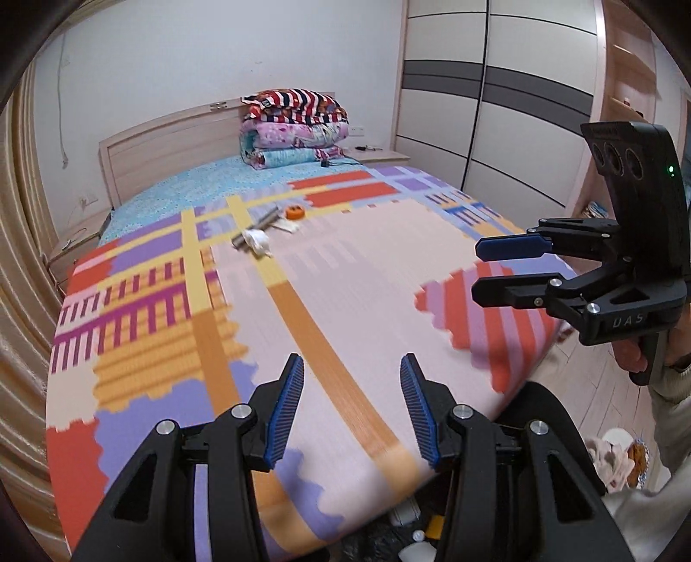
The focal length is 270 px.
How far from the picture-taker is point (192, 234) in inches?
13.36

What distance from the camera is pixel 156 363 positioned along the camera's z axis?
0.628ft

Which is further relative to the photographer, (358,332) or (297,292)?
(297,292)

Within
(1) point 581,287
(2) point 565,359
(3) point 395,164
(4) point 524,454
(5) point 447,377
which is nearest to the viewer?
(4) point 524,454

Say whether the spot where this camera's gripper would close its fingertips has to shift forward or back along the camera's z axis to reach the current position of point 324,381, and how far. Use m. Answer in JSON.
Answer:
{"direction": "forward", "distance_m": 0.074}

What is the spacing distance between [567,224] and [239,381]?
0.293 meters

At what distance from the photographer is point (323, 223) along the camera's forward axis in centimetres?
37.4

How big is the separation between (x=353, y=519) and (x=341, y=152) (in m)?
1.911

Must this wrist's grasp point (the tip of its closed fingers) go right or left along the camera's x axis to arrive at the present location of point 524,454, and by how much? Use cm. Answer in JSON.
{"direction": "right", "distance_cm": 5.2}

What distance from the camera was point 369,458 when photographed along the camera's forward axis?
161 mm

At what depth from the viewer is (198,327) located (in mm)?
227

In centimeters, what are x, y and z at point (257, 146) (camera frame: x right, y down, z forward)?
(-59.2, -92.0, 137.2)

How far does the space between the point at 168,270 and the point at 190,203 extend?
101.9cm

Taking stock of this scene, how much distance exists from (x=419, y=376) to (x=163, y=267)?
341mm

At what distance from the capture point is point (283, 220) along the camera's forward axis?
37.2 centimetres

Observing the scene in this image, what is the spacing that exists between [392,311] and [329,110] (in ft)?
5.461

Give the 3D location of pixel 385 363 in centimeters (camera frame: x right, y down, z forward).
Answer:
(2.7, 5.8, 22.0)

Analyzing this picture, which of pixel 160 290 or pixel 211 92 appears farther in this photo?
pixel 211 92

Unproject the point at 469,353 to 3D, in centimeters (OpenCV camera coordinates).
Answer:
(11.0, 5.5, 23.1)

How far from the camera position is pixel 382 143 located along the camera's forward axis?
218.9 cm

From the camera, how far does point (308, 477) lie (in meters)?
0.148

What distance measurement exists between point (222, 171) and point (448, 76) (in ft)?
5.933

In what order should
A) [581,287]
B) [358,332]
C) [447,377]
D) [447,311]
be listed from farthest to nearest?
1. [447,311]
2. [358,332]
3. [447,377]
4. [581,287]

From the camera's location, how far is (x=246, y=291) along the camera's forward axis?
0.266 meters

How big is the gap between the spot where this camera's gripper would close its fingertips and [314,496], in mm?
102

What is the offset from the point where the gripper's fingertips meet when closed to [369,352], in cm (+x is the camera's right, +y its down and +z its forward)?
(1.4, 1.4, 9.7)

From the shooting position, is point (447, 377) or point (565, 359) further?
point (565, 359)
